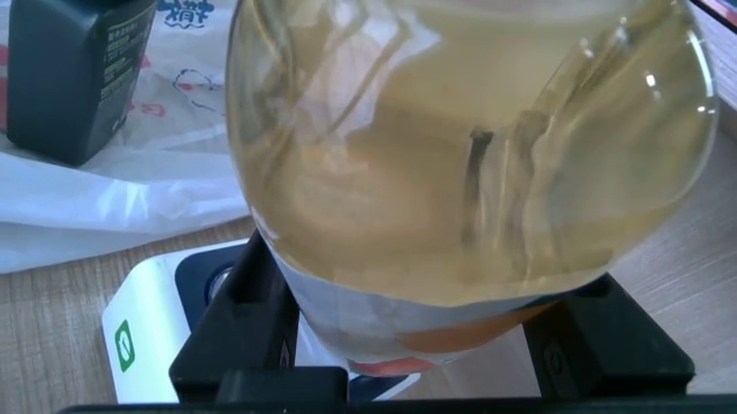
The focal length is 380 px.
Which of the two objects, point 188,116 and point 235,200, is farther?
point 188,116

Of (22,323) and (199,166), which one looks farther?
(199,166)

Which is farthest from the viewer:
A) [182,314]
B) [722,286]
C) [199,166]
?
[722,286]

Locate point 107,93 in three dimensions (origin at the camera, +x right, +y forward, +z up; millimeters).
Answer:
(-128, 186, 56)

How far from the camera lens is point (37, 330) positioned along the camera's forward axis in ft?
0.543

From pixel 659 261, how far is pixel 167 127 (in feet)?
1.501

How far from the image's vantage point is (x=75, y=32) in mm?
153

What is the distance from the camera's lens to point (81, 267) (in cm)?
18.5

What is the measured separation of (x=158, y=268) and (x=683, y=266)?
0.444 metres

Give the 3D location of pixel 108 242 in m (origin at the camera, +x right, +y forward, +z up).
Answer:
(-0.122, 0.178, -0.017)

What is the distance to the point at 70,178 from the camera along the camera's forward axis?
0.502ft

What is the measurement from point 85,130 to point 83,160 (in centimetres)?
2.2

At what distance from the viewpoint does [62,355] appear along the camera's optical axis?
16.5 centimetres

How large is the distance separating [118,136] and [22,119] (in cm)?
5.5

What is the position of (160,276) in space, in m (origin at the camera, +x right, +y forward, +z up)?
(-0.075, 0.138, -0.026)

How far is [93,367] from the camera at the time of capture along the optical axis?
0.168m

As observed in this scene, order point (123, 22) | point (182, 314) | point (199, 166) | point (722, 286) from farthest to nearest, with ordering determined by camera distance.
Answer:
point (722, 286) → point (199, 166) → point (123, 22) → point (182, 314)

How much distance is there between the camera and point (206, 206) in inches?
7.47

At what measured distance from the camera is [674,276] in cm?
36.5

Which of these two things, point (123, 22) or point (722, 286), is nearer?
point (123, 22)

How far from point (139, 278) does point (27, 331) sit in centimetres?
7.2

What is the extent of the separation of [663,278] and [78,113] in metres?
0.487

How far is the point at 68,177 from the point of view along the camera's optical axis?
0.153 metres
